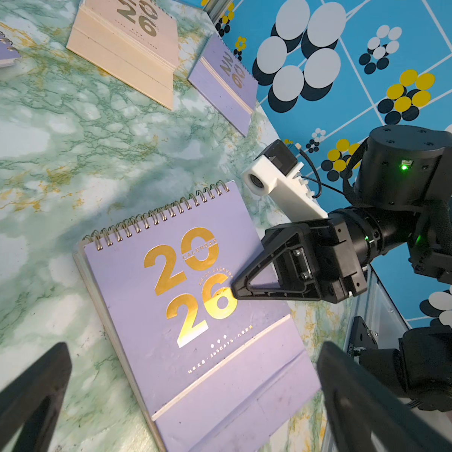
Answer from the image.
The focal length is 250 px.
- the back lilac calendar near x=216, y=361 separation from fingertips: 14.7 centimetres
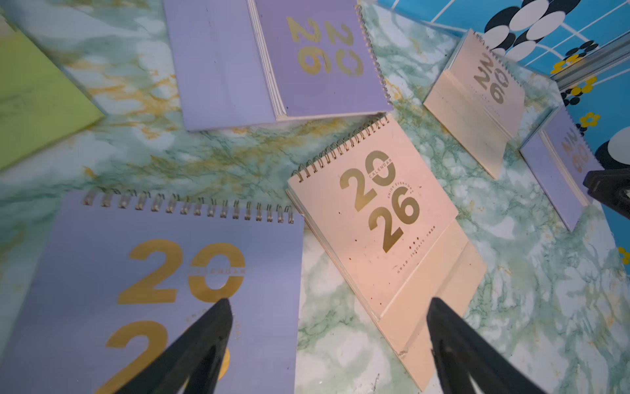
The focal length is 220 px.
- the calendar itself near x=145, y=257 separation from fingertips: 13.2 centimetres
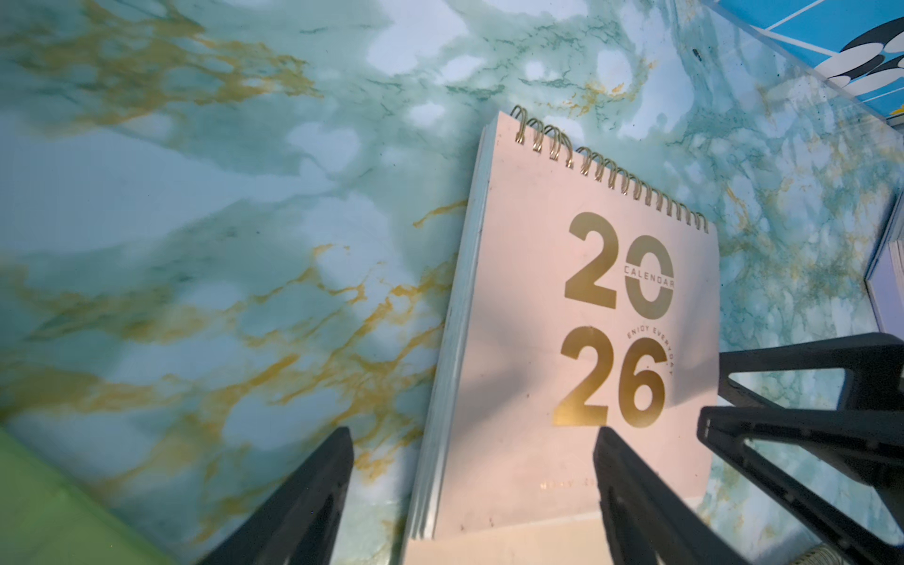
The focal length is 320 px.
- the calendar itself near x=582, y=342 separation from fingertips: 6.4 centimetres
